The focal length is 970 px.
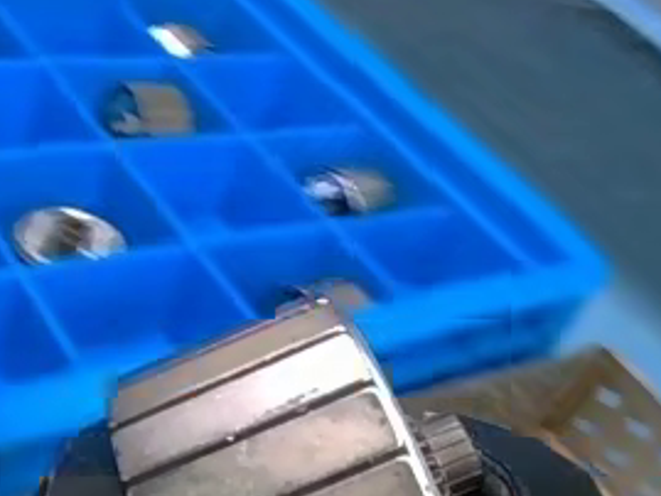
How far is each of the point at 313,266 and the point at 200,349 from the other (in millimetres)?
237

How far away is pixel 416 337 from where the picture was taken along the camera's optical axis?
260 mm

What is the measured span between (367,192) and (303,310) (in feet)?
0.900

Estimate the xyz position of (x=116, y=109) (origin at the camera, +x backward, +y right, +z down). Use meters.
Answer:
(-0.346, -0.076, -0.049)

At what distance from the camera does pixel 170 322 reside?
0.283 meters

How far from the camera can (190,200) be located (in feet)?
1.103

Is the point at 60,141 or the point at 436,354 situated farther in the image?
the point at 60,141

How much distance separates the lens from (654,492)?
0.321 metres

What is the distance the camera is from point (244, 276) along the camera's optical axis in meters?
0.299

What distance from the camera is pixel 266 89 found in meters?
0.401

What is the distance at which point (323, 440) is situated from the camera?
7.7cm

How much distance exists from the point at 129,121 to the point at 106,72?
21 millimetres

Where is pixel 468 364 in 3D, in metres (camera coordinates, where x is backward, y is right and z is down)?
(-0.292, 0.040, 0.035)

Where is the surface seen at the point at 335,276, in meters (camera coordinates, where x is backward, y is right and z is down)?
(-0.323, 0.001, 0.010)

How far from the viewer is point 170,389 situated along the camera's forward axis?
3.22 inches

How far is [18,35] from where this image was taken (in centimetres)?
34.8

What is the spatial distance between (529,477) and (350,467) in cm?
1.6

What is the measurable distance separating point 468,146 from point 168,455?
0.308 meters

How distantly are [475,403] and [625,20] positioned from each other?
544 millimetres
